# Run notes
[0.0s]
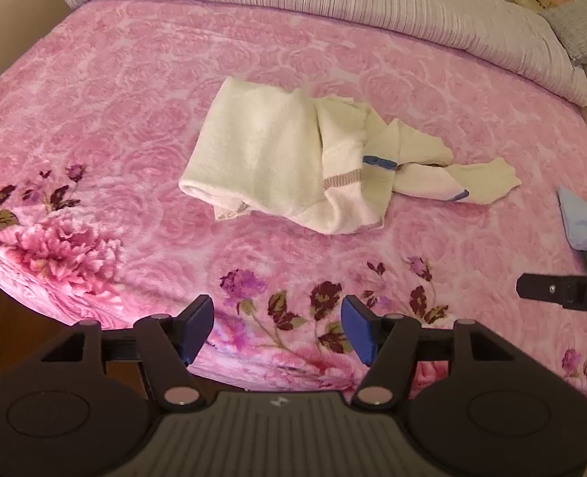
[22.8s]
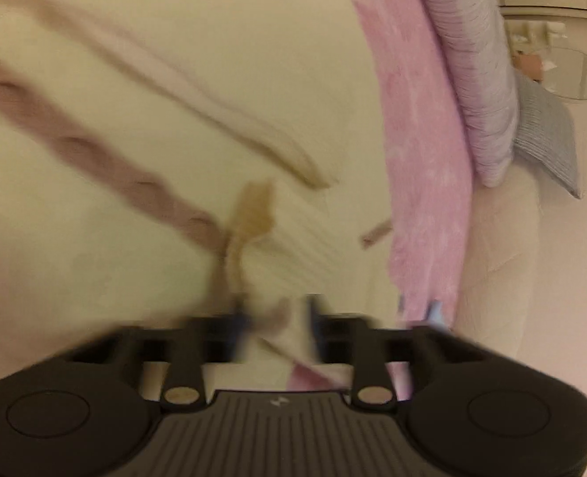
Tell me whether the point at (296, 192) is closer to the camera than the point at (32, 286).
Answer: no
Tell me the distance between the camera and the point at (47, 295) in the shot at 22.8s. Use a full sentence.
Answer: The z-distance from the camera to the point at (47, 295) in the shot at 22.8s is 8.8 cm.
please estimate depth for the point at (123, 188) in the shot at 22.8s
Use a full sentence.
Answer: The point at (123, 188) in the shot at 22.8s sits 10.9 cm from the camera.
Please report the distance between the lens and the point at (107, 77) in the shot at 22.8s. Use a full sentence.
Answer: The point at (107, 77) in the shot at 22.8s has a depth from the camera of 9.5 cm.
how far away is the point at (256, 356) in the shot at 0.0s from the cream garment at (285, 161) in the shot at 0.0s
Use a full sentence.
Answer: Between the cream garment at (285, 161) in the shot at 0.0s and the point at (256, 356) in the shot at 0.0s, the distance is 27.7 cm.
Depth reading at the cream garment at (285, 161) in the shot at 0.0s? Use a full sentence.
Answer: The cream garment at (285, 161) in the shot at 0.0s has a depth from the camera of 46.2 cm.
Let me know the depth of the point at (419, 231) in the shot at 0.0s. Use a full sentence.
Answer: The camera is separated from the point at (419, 231) in the shot at 0.0s by 53.1 cm.
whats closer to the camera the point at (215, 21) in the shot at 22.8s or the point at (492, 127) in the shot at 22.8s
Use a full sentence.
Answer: Weighing the point at (215, 21) in the shot at 22.8s against the point at (492, 127) in the shot at 22.8s for camera distance, the nearer is the point at (215, 21) in the shot at 22.8s.
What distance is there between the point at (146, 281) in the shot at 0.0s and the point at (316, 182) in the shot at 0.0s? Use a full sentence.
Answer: In the real scene, the point at (146, 281) in the shot at 0.0s and the point at (316, 182) in the shot at 0.0s are separated by 28.5 cm, point to point.
